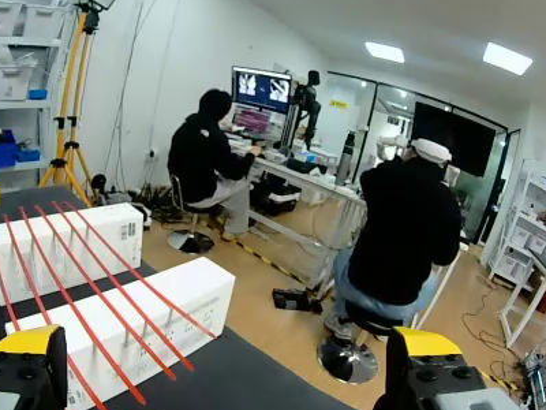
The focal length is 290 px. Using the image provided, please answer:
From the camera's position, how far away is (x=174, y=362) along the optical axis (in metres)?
0.317

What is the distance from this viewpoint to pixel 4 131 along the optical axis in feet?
4.434

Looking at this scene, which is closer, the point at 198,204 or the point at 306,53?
the point at 198,204

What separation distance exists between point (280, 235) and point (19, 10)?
288.4 centimetres

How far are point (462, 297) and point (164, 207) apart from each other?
3196 mm

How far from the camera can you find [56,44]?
1.208 meters

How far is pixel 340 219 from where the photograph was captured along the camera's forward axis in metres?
1.899

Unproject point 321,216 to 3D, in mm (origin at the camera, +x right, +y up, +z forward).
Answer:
(638, -150, 3747)

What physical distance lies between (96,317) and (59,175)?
186.6 centimetres

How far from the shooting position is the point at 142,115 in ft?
8.484

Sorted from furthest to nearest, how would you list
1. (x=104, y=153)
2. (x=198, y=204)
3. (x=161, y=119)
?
1. (x=161, y=119)
2. (x=104, y=153)
3. (x=198, y=204)

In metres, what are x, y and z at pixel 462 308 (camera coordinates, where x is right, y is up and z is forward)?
(1.878, -0.963, 2.223)

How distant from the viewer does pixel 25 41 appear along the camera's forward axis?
1035mm

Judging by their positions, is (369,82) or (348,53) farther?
(369,82)

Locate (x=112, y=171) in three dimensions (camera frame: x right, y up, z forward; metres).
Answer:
(-1.564, 0.338, 2.505)

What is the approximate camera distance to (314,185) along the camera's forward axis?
1856mm

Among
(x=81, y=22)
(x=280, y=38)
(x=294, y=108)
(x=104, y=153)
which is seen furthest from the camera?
(x=280, y=38)

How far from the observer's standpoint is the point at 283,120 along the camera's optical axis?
3.130m

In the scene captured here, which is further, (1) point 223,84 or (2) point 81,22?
(1) point 223,84

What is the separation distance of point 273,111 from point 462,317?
8.320 ft

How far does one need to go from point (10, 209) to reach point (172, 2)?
9.251 feet

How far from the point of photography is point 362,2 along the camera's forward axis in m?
2.542

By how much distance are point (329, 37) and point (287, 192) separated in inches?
114.17
